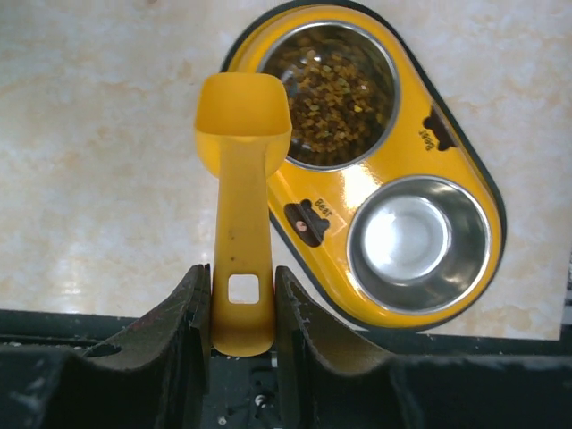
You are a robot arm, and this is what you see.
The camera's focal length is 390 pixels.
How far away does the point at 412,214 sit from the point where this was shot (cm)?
42.7
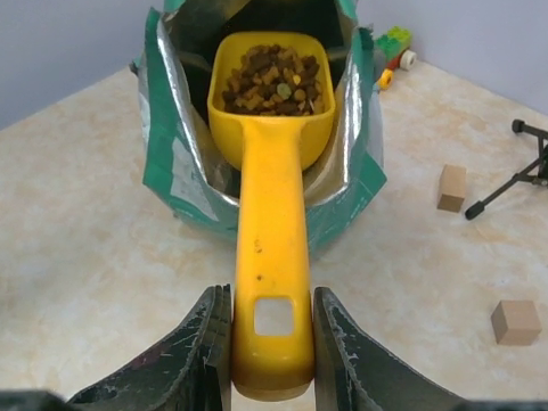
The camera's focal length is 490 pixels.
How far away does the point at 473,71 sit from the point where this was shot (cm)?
71.3
